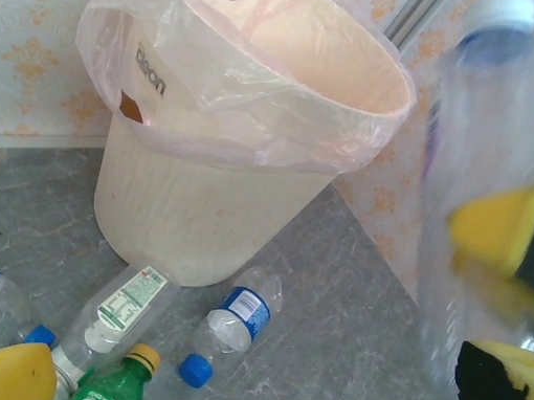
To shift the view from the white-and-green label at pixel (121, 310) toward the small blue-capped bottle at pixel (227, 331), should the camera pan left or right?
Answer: right
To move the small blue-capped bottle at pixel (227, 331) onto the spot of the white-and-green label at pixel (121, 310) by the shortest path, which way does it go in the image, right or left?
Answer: left
